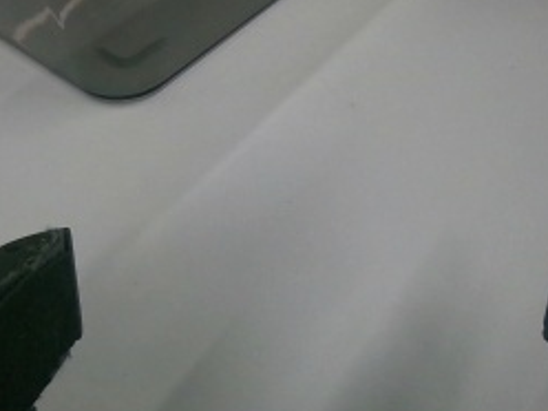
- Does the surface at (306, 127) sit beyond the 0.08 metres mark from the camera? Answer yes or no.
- Yes.
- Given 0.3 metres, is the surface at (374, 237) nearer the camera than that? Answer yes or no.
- Yes.
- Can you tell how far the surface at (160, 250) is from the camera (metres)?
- 0.147 metres.
